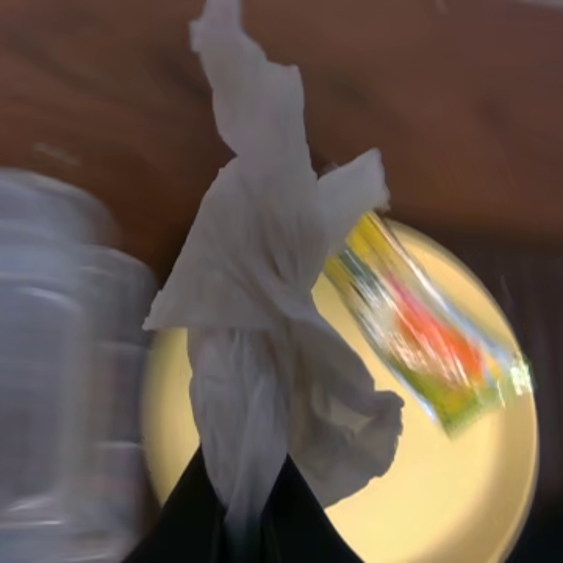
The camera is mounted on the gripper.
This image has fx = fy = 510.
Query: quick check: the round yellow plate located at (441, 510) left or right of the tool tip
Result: right
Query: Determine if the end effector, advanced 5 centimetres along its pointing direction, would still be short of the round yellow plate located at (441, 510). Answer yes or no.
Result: Yes.
